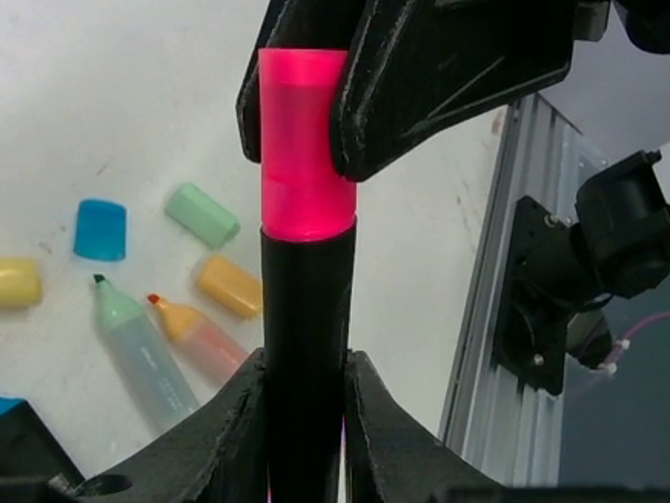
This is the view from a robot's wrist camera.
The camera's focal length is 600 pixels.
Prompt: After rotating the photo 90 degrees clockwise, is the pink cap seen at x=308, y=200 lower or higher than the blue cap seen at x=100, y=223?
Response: lower

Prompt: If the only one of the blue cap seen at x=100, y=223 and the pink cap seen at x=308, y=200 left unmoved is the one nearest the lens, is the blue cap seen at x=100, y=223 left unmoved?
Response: no

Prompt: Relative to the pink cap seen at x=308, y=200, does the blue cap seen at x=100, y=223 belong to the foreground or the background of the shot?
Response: the background

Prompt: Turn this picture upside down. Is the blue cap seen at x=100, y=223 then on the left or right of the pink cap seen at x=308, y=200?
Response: right

